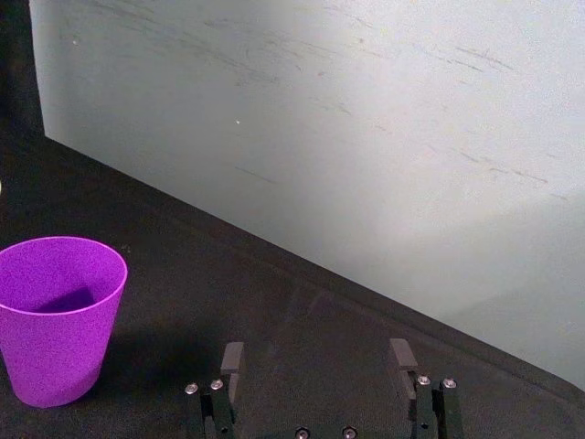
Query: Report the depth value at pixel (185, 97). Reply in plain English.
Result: Approximately 73.1 centimetres.
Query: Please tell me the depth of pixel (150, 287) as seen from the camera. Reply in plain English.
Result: Its depth is about 33.0 centimetres.
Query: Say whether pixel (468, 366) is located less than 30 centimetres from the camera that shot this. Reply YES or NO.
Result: NO
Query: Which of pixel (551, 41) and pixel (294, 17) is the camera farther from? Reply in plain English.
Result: Pixel (294, 17) is farther.
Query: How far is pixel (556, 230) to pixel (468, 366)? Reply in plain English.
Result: About 38.3 centimetres, straight-line.
